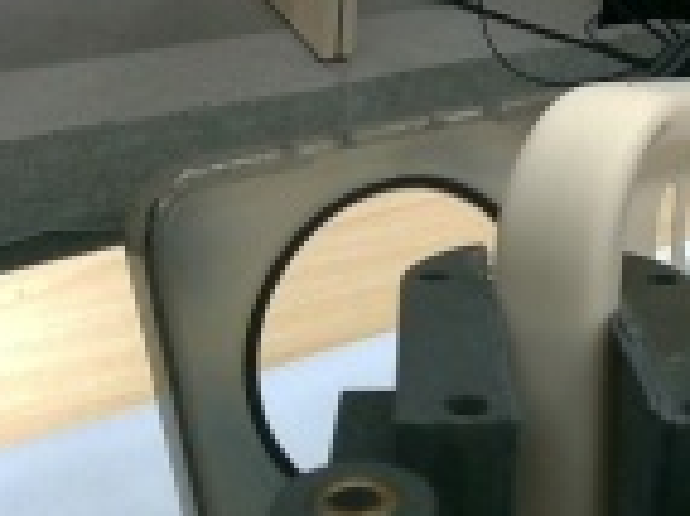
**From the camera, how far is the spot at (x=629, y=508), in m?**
0.083

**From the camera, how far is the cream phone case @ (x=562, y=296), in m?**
0.092

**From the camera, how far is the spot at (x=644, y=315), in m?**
0.091

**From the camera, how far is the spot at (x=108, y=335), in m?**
0.361

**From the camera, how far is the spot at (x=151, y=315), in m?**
0.141

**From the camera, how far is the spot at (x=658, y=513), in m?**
0.076

